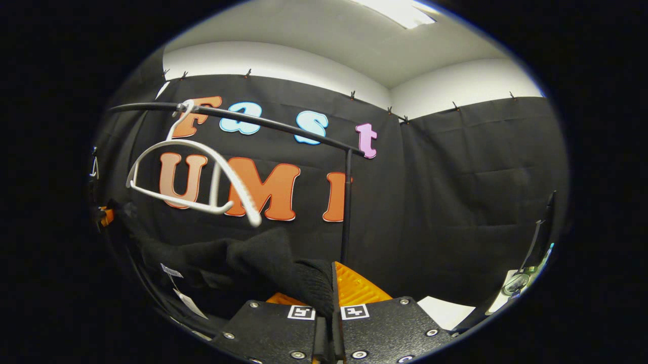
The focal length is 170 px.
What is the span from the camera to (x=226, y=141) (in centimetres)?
72.8

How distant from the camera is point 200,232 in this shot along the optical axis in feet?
2.038

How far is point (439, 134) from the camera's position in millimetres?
1016

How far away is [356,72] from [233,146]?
2.538 meters

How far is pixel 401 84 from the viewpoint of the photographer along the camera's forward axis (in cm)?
204.8

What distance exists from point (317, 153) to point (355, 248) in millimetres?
698

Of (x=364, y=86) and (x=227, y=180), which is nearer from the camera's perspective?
(x=227, y=180)

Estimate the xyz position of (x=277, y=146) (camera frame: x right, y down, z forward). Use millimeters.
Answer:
(-265, -246, 842)

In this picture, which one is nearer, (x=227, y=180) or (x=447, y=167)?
(x=227, y=180)

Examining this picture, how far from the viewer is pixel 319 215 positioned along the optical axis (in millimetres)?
870

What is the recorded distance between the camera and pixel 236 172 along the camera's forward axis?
0.744m

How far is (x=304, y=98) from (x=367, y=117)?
20.48 inches

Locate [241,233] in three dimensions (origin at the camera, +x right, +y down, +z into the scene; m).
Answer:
(-0.427, 0.277, 0.711)

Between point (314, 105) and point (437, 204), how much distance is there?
3.863 feet

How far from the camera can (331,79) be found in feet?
5.906

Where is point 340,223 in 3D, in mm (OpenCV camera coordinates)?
(91, 249, 912)

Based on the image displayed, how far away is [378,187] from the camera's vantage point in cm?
108.1

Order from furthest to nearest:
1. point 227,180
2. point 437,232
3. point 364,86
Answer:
point 364,86
point 437,232
point 227,180

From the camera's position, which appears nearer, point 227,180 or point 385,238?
point 227,180

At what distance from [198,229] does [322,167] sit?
0.801m

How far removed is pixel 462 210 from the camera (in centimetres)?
79.2

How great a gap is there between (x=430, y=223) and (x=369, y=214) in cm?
48.8

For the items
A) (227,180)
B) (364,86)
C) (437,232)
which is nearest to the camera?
(227,180)
